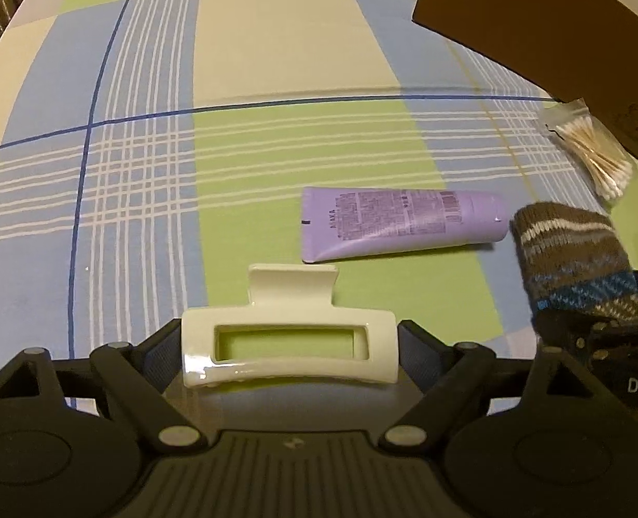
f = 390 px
depth to the brown box at <563, 42> = 24 centimeters.
real distance the worktop at <251, 57> to the brown box at <563, 42> = 26 centimeters.
depth at the worktop at <251, 57> = 25 centimeters.
lens-to-point at <176, 105> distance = 22 centimeters.
camera range to the point at <493, 159> = 24 centimeters.
depth to the point at <402, 307> = 19 centimeters.
